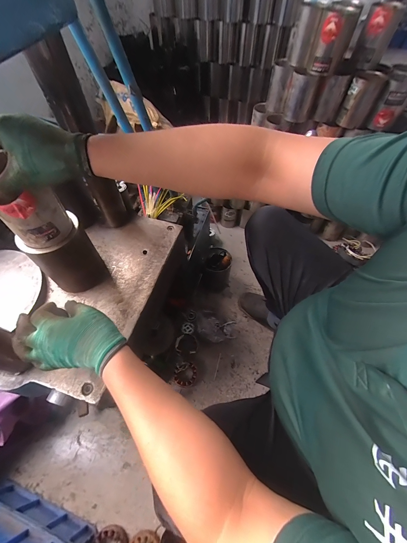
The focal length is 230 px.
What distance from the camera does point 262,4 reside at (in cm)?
112.5

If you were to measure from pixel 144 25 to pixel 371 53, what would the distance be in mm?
1203

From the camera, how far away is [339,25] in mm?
621

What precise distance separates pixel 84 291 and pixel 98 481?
1.983 feet

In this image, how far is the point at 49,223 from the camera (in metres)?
0.393

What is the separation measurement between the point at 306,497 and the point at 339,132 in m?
1.000

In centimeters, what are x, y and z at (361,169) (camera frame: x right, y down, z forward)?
(16.4, -10.5, 24.1)

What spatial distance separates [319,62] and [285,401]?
897 millimetres

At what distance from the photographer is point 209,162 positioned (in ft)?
1.026

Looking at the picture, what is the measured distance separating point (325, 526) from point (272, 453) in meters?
0.175

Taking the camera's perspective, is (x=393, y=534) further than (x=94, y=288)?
No

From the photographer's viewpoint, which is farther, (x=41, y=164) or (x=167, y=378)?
(x=167, y=378)

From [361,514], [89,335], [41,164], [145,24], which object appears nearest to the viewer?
[361,514]

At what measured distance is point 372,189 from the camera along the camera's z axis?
240mm

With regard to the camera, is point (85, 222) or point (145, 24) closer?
point (85, 222)

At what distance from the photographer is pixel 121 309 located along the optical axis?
0.518 metres

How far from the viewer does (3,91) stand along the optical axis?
81.7cm

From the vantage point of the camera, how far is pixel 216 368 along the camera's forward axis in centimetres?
85.8

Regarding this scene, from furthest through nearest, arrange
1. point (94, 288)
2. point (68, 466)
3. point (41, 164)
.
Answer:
point (68, 466) → point (94, 288) → point (41, 164)

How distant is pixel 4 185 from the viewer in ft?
0.977

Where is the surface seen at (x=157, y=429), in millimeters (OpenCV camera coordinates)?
(-59, 202, 297)

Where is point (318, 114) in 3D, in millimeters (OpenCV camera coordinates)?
(396, -544, 806)

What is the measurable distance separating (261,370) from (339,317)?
647 mm
